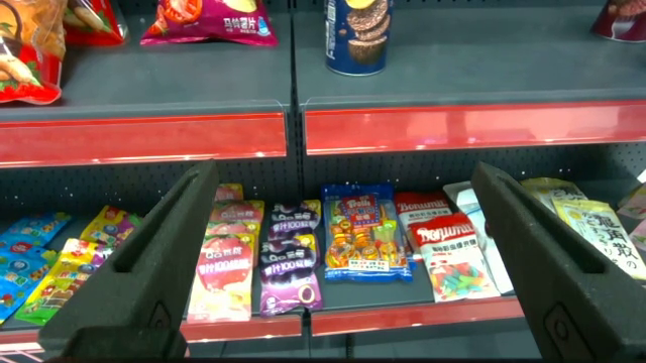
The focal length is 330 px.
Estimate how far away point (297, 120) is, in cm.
30.5
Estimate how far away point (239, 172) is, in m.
0.736
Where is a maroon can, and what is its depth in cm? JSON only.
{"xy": [620, 24], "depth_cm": 42.1}
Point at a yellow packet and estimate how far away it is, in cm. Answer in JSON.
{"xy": [588, 216], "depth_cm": 70.4}
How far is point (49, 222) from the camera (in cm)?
76.7
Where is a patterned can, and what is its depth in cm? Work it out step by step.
Location: (357, 18)
Opposite edges: (326, 37), (389, 37)
Size in the image = 389 - 326 = 63 px
Actual size ≈ 6.5 cm
Distance = focal length × actual size / size in the image = 330 × 6.5 / 63 = 34.0 cm
